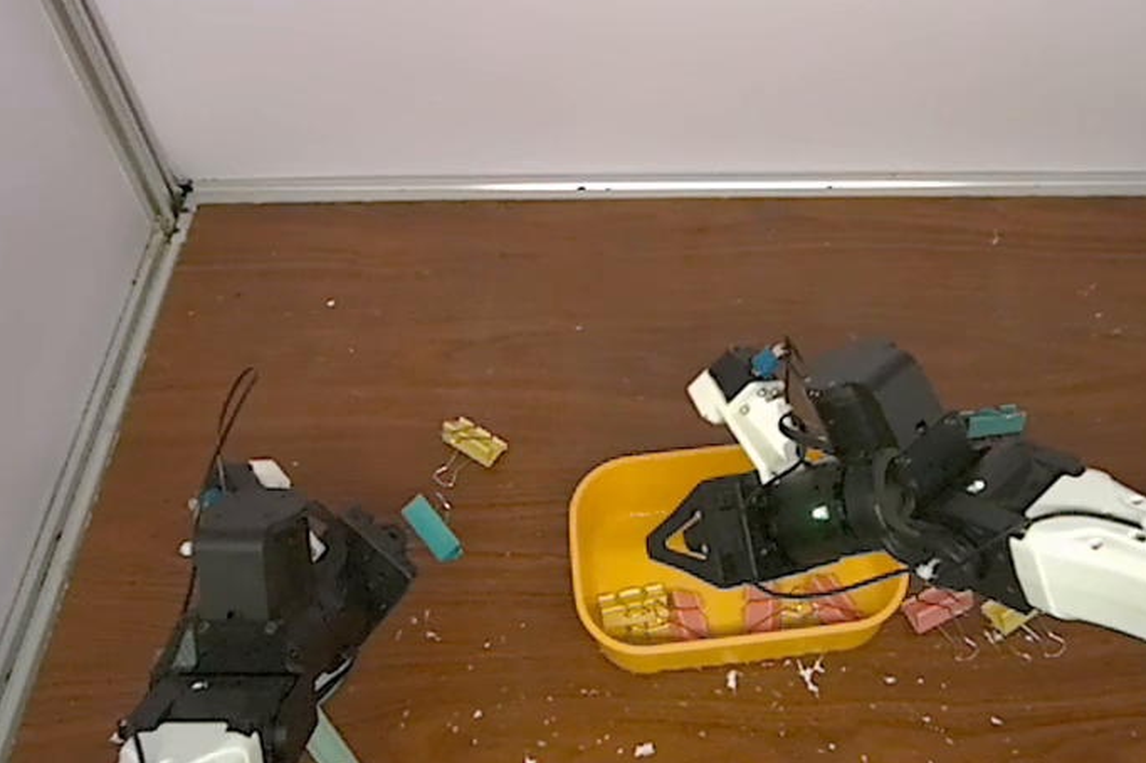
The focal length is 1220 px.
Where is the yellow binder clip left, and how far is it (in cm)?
(466, 442), 102.6 cm
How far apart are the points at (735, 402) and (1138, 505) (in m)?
0.267
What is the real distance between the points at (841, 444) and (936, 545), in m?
0.086
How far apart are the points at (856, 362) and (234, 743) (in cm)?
37.5
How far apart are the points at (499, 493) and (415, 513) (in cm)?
11.2
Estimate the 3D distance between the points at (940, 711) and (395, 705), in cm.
40.0
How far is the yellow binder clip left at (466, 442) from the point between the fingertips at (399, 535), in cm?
14.5
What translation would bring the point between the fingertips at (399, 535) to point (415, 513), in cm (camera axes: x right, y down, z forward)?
0.7, -1.2, 2.3
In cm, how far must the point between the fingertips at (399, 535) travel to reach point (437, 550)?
3.2
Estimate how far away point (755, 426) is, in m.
0.785
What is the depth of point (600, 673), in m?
0.910
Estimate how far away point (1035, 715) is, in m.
0.893
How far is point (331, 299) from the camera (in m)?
1.160
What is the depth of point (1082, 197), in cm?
124.6
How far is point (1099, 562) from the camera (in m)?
0.571
